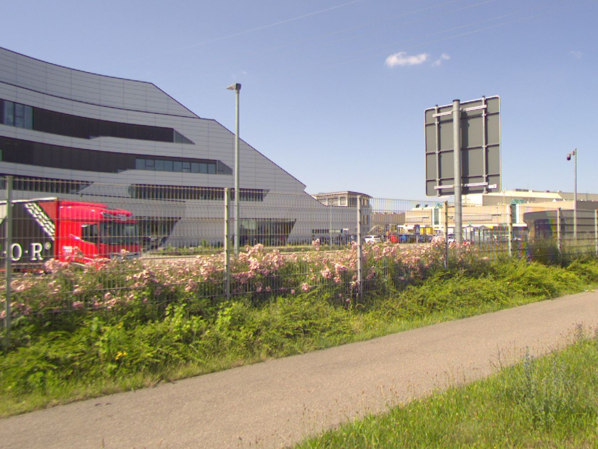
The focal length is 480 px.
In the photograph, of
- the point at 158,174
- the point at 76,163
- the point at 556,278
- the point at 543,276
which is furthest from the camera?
the point at 158,174

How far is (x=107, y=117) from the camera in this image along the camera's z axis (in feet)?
220

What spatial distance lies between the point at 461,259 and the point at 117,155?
213 ft

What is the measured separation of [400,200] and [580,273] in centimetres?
584

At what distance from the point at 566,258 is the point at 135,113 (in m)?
65.7

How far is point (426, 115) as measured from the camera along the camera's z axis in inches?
501

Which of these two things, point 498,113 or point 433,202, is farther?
point 498,113

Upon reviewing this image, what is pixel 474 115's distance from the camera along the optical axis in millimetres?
11715

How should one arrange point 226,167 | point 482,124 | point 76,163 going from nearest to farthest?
point 482,124 < point 76,163 < point 226,167

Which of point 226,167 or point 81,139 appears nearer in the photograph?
point 81,139

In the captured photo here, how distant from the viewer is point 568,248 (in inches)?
507

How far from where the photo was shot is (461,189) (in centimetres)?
1174

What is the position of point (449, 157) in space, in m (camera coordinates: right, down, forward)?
(3.96, -1.68, 12.20)

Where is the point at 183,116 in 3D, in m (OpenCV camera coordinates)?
(-16.74, -15.26, 71.70)

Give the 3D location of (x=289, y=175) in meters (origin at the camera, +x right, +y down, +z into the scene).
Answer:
(-1.36, -7.77, 79.45)

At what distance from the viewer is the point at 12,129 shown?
57777mm

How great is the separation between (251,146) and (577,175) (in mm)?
61354

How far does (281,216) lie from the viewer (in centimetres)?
735

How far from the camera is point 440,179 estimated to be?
40.7 feet

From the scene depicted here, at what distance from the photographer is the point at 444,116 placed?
12.3 meters

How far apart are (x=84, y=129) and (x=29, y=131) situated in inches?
277

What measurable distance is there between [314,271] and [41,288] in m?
3.72

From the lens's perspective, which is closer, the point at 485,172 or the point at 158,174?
the point at 485,172
